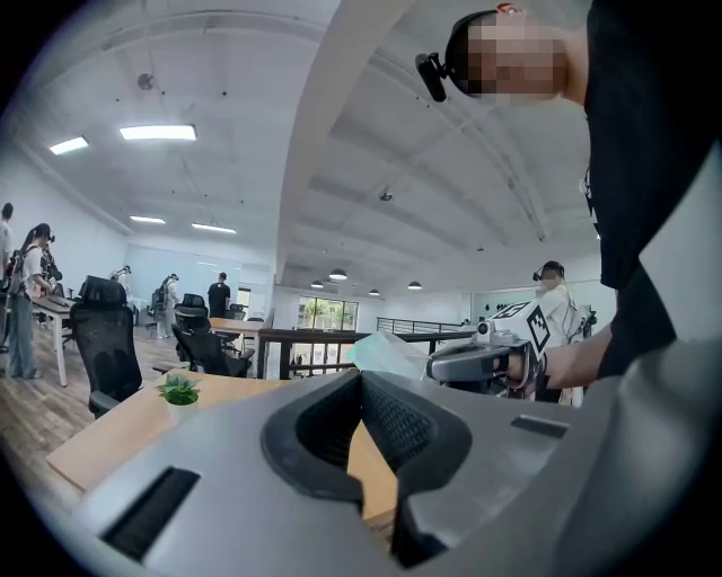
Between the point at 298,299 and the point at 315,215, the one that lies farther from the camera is the point at 298,299.
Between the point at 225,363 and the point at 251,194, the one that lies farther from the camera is the point at 251,194.
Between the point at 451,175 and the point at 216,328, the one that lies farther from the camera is the point at 451,175.
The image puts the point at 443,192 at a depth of 2.90m.
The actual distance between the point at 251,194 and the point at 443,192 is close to 4.35m.
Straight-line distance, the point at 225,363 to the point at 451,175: 4.18m.
